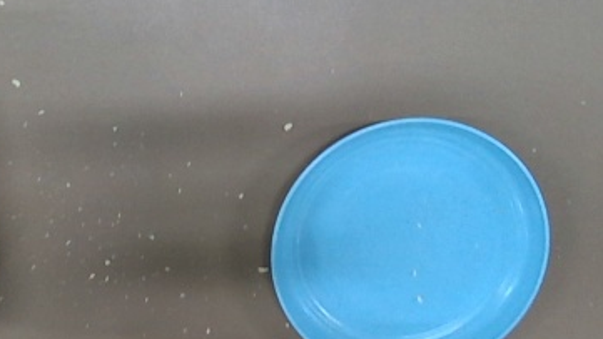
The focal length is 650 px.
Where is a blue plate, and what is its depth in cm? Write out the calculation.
Location: (410, 247)
Edges: (273, 247), (548, 247)
Size in pixels = 548 - 273 = 275 px
True size ≈ 19.7 cm
Depth = focal length * true size / size in pixels = 650 * 19.7 / 275 = 46.6 cm
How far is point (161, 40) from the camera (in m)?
0.45
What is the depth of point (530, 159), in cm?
46.5
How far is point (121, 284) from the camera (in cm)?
50.5
